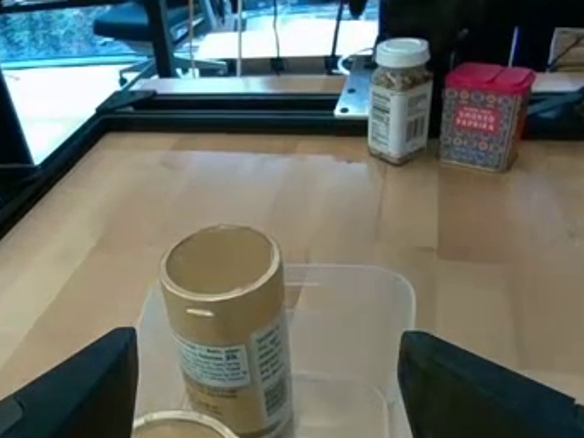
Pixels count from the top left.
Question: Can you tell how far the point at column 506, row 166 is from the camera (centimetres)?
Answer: ~53.3 cm

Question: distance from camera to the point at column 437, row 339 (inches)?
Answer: ~4.1 in

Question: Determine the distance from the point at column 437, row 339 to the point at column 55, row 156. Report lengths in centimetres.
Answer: ~56.8 cm

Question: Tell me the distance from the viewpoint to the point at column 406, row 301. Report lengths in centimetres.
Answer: ~40.0 cm

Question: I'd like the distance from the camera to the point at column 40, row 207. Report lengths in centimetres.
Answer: ~53.4 cm

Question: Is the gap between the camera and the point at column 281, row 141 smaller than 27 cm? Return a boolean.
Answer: False

